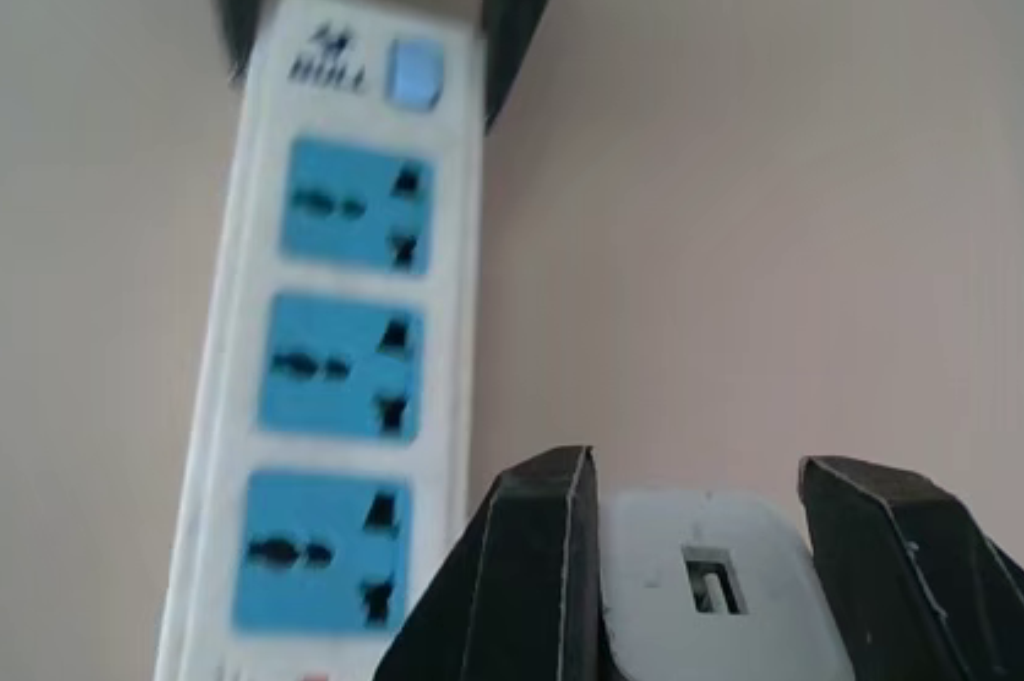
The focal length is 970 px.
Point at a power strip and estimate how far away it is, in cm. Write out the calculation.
Pixel: (322, 515)
Edge pixels: (204, 364), (468, 404)
Size in pixels = sqrt((468 - 204)**2 + (404 - 364)**2) = 267 px
True size ~ 5.8 cm
Depth = focal length * true size / size in pixels = 970 * 5.8 / 267 = 21.1 cm
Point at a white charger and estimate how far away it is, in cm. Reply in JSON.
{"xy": [728, 674], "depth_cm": 7.8}
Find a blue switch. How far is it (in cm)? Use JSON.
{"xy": [412, 55], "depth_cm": 25.4}
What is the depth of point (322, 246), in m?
0.226
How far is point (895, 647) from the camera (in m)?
0.072
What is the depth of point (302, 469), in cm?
20.6
